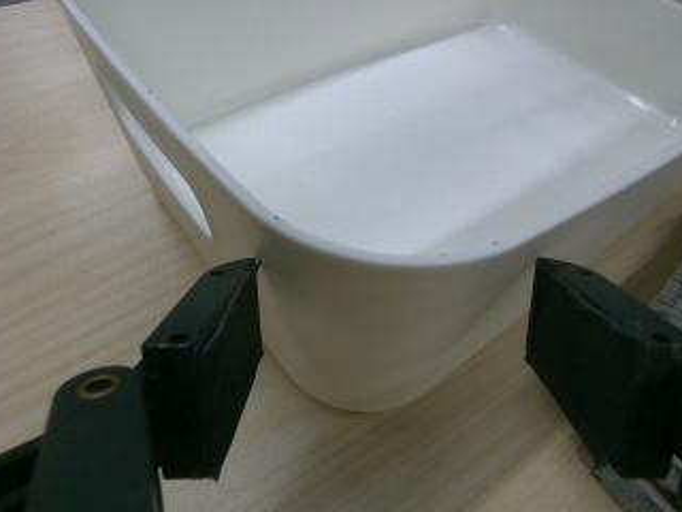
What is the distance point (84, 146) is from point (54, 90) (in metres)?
0.06

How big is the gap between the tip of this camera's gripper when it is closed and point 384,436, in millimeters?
64

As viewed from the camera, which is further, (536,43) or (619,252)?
(536,43)

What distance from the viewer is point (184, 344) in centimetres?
6.7

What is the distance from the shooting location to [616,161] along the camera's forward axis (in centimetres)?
23.7

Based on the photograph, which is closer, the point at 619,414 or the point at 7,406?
the point at 619,414

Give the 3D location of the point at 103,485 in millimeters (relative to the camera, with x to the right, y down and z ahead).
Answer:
(-25, 24, 49)

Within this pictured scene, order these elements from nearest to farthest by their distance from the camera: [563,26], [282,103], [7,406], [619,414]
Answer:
[619,414], [7,406], [282,103], [563,26]

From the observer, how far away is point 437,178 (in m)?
0.23

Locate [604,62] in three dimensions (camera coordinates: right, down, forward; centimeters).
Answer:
(16.1, -11.8, 27.5)

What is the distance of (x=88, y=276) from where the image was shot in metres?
0.19

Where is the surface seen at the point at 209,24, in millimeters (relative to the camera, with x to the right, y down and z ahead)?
(-62, -109, 220)

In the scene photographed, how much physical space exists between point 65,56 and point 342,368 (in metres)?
0.29

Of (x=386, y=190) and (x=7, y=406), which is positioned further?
(x=386, y=190)

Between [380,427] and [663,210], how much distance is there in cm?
17.7

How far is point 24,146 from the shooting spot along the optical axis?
0.24 metres

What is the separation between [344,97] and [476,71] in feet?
0.29

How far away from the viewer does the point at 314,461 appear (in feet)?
0.48

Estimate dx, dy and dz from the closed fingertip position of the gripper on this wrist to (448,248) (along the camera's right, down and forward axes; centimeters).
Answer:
(3.2, -1.1, 8.4)

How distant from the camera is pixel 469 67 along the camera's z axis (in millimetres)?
287

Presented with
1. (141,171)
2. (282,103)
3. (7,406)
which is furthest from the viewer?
(282,103)

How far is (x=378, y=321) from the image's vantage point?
8.5 centimetres

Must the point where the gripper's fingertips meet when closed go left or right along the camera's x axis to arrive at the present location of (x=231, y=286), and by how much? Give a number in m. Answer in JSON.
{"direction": "left", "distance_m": 0.033}

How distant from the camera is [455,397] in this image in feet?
0.52

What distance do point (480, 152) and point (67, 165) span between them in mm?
205

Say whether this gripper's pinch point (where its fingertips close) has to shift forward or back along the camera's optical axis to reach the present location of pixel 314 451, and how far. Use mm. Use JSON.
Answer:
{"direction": "forward", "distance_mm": 35}

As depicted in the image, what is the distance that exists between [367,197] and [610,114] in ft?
0.53
